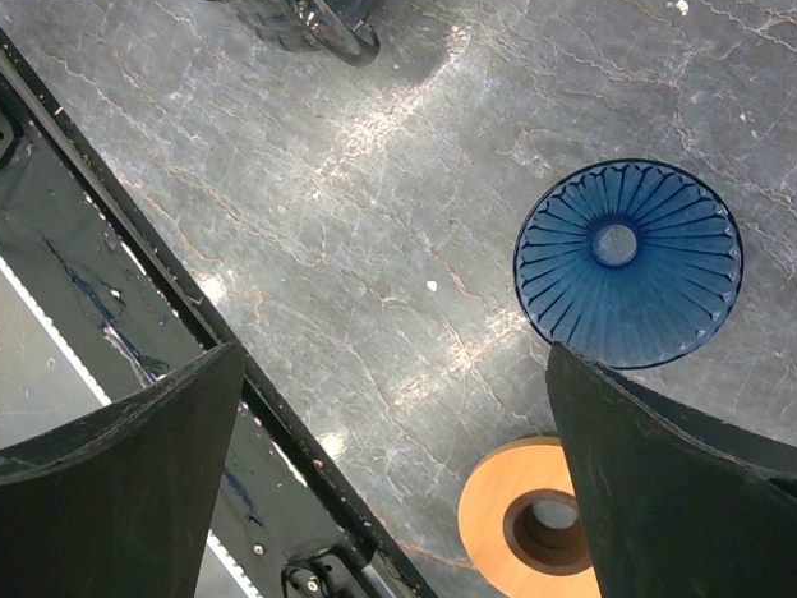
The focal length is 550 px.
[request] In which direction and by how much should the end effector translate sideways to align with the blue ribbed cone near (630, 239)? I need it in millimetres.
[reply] right: 133 mm
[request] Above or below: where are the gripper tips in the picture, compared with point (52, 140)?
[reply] below
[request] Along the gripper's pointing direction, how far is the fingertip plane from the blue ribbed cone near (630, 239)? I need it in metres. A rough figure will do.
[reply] about 0.14 m
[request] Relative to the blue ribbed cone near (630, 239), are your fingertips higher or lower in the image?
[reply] lower
